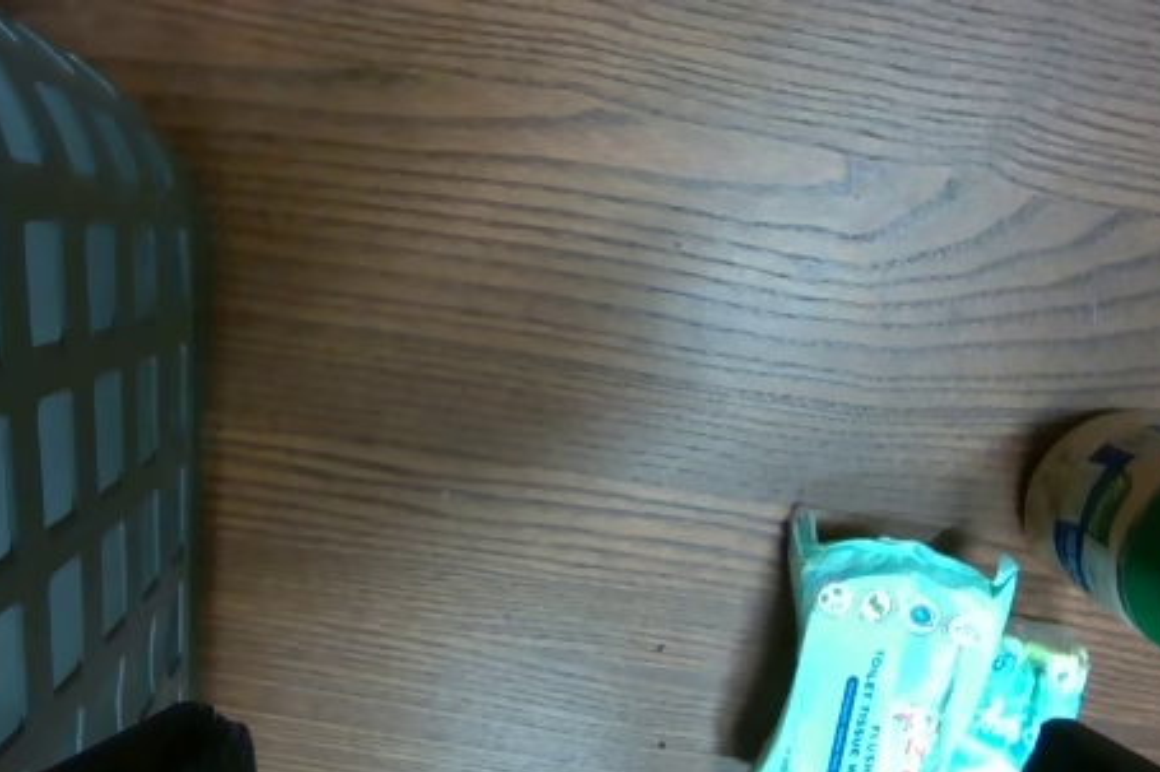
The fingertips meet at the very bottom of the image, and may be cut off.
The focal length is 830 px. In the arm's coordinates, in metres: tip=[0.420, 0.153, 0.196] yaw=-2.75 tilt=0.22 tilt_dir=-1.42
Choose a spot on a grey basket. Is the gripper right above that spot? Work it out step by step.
Grey basket: at (3, 228)
Where the gripper would land: (592, 421)
Error right in the image ≈ -0.103 m
Error up in the image ≈ 0.060 m
Image right, in the arm's axes = (cos(yaw), sin(yaw)) = (cos(-2.75), sin(-2.75)) = (-0.924, -0.382)
Image up, in the arm's axes = (-sin(yaw), cos(yaw)) = (0.382, -0.924)
Move = error right × image right + error up × image up = -0.103 × (-0.924, -0.382) + 0.060 × (0.382, -0.924) = (0.118, -0.016) m
New position = tip + move = (0.420, 0.153) + (0.118, -0.016) = (0.538, 0.137) m
Length of the move = √(0.118² + (-0.016)²) = 0.119 m
Lined up (within 0.02 m)? 0.119 ≥ 0.02, so no
